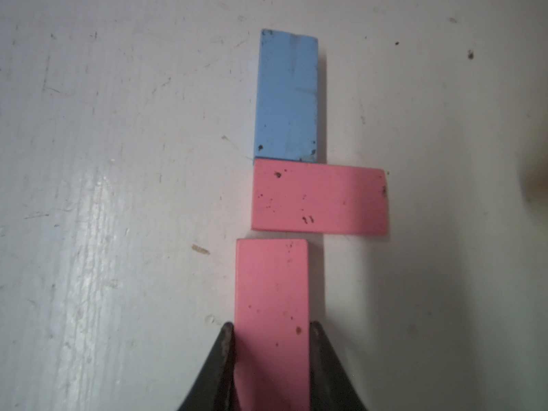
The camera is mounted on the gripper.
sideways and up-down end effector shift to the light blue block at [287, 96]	Right by 6 mm and up by 81 mm.
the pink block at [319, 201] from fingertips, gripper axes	Right by 19 mm, up by 44 mm and forward by 26 mm.
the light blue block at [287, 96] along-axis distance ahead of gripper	52 mm.
